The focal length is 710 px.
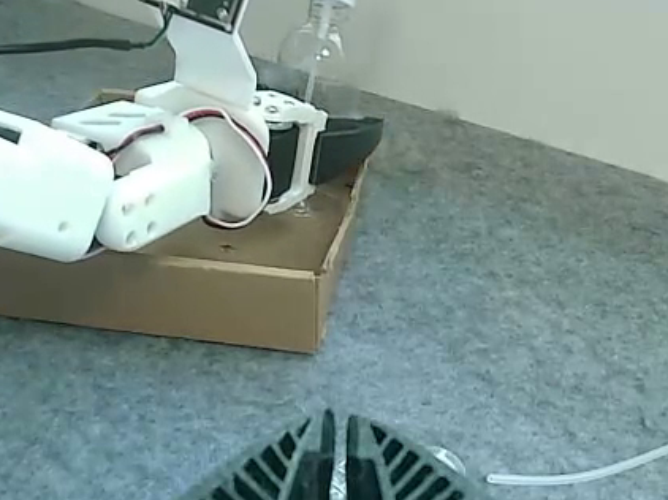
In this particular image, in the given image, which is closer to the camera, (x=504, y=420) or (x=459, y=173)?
(x=504, y=420)

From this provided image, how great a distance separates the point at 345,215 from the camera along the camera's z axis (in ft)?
1.055

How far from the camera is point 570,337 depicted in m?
0.307

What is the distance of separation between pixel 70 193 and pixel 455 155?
0.919 ft

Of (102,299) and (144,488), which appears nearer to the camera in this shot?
(144,488)

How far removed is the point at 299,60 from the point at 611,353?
0.643 ft

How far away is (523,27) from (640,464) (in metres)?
0.288

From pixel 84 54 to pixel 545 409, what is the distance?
460 millimetres

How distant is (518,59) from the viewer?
1.486 ft

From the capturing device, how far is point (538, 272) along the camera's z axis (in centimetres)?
34.8

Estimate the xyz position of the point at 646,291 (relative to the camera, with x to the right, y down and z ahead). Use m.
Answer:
(0.152, 0.020, 0.336)

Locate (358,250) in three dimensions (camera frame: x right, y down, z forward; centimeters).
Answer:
(1.2, 0.0, 36.1)

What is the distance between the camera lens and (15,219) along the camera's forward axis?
0.696 feet

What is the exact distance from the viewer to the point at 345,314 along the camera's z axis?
320 millimetres

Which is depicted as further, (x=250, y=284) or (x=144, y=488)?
(x=250, y=284)

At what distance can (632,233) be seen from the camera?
1.242ft

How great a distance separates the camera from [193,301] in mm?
285

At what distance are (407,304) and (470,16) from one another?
225 mm

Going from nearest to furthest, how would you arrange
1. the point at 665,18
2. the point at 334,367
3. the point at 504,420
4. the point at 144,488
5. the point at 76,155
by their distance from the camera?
the point at 76,155, the point at 144,488, the point at 504,420, the point at 334,367, the point at 665,18

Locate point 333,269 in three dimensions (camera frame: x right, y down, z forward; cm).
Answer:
(0.0, 0.8, 29.7)

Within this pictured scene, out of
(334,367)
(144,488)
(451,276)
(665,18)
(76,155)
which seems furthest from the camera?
(665,18)

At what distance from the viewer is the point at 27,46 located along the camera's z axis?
1.912ft

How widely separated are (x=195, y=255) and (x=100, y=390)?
9.1 centimetres
